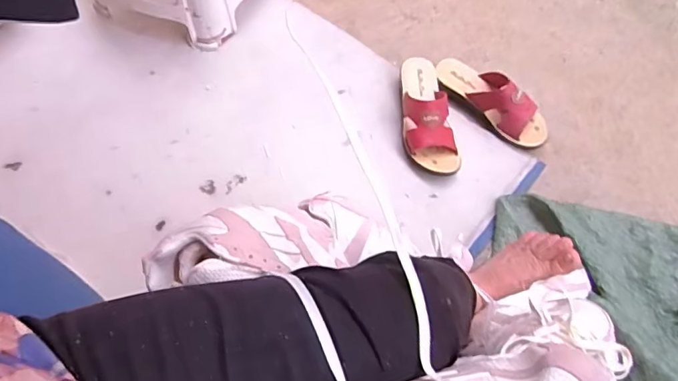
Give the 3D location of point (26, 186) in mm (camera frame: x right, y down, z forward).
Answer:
(-504, -6, 822)

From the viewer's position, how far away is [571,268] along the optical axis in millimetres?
681

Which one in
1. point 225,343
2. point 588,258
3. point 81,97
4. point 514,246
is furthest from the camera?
point 81,97

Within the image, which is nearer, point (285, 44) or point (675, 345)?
point (675, 345)

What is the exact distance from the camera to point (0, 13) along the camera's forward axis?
1.012 ft

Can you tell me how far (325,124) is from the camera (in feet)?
2.955

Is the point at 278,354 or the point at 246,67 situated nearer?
the point at 278,354

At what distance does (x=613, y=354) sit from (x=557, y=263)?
176mm

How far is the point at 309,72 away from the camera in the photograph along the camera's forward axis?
93.8 cm

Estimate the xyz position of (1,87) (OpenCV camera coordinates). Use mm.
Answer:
(-597, -182, 899)

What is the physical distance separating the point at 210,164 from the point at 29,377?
584 millimetres

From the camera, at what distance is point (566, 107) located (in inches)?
37.31

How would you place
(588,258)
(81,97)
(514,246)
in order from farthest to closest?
(81,97) → (588,258) → (514,246)

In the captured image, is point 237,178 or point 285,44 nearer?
point 237,178

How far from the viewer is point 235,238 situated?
0.515 metres

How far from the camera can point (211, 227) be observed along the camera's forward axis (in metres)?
0.522

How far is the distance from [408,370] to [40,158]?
0.755 metres

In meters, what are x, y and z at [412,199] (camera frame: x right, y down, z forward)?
(0.121, 0.015, 0.839)

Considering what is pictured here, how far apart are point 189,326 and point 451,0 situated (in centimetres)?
90.9

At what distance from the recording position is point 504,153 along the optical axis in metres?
0.882

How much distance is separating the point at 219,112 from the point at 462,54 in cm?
47.3

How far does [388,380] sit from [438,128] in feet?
1.790

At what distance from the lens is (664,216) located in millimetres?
862
